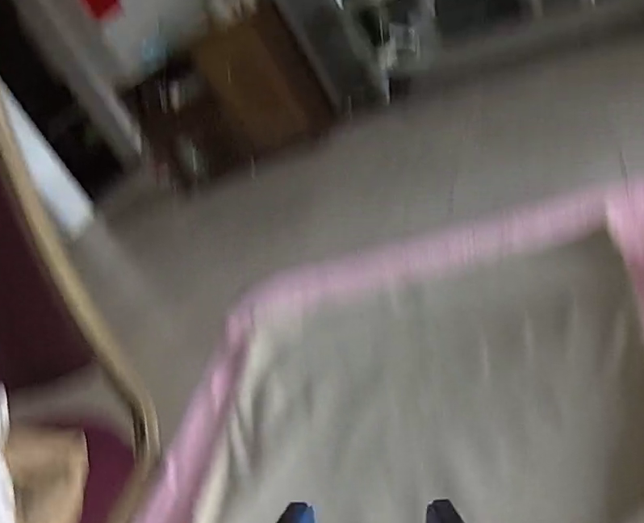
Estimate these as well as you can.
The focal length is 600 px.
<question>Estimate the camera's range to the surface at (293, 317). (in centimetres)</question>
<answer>I'd estimate 69 cm.</answer>
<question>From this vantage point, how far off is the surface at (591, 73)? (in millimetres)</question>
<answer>1783 mm from the camera.</answer>
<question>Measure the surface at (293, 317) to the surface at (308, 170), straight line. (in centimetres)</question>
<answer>~158 cm</answer>
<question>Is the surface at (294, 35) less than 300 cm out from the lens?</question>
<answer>Yes</answer>
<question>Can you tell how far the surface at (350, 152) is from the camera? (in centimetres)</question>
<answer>I'd estimate 215 cm.</answer>
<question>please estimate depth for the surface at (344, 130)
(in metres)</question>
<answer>I'd say 2.40 m.</answer>
